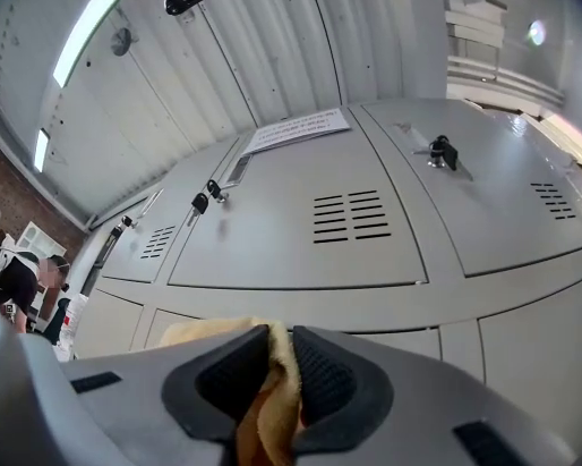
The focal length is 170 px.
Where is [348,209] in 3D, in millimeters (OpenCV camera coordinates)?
(55, -23, 160)

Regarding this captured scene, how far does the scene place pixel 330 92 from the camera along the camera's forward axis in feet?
3.631

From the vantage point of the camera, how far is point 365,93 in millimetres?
1083

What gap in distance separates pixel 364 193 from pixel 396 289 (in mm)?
101

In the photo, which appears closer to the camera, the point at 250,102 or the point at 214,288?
the point at 214,288

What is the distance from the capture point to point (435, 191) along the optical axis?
0.141 meters

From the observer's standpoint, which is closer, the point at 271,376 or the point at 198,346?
the point at 198,346

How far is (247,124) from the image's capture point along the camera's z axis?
52.19 inches

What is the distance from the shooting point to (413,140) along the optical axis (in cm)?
20.2

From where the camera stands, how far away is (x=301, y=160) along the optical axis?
0.797 feet

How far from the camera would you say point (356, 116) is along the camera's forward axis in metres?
0.301

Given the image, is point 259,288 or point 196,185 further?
point 196,185

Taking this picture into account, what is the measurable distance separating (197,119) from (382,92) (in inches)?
62.05

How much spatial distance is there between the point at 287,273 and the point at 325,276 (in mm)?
31

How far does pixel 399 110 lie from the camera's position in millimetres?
277

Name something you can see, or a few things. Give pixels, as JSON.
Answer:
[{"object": "cloth", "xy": [264, 409]}]

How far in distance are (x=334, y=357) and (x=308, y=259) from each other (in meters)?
0.082

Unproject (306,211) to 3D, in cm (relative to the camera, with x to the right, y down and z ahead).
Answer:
(1.6, -2.2, 17.5)
